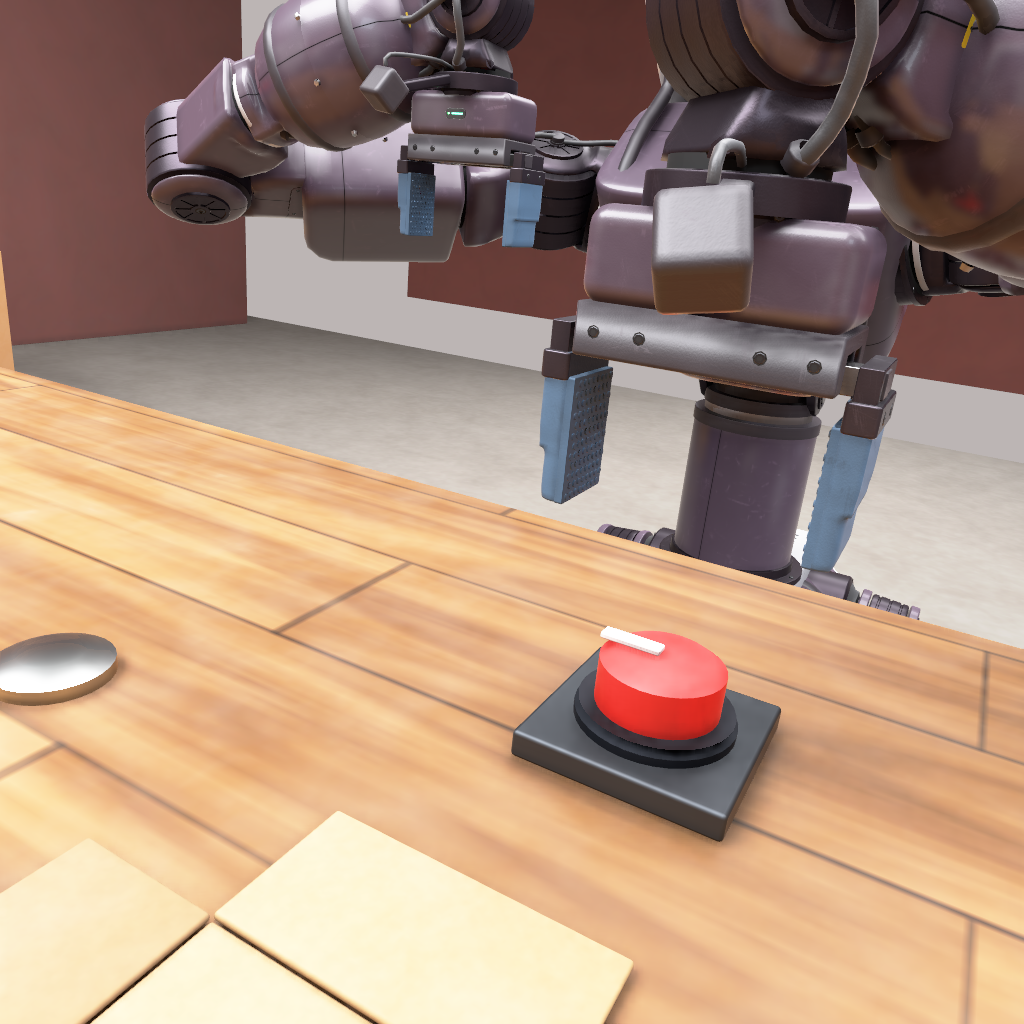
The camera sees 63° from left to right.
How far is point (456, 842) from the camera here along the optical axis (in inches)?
12.26

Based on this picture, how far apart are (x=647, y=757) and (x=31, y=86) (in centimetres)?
575.2

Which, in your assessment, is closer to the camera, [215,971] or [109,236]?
[215,971]

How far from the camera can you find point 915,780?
14.66 inches

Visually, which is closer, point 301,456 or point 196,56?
point 301,456

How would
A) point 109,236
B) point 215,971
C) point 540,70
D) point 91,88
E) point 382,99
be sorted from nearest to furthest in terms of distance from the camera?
point 215,971 → point 382,99 → point 91,88 → point 109,236 → point 540,70

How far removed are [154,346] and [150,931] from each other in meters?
5.66

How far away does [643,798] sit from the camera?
33.4 centimetres

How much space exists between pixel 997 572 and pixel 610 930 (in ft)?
10.19

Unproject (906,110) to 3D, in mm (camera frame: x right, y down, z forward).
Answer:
(127, -129, 271)

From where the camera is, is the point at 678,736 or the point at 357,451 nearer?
the point at 678,736

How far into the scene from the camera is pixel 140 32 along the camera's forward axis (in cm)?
521.1

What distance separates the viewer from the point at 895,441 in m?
4.67

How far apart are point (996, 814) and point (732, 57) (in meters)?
0.32

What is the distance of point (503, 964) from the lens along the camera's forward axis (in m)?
0.26

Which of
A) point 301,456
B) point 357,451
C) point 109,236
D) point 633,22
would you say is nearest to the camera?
point 301,456

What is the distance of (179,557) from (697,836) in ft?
1.16

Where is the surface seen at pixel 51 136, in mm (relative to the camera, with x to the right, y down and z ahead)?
(-2679, -2184, 4895)

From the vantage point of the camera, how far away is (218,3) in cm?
563.5

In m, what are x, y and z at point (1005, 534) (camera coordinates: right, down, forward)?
(1.940, 0.088, 3.309)

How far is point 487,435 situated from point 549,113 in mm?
5154

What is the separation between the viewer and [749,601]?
53.5 cm

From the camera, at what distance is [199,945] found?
25.7 cm
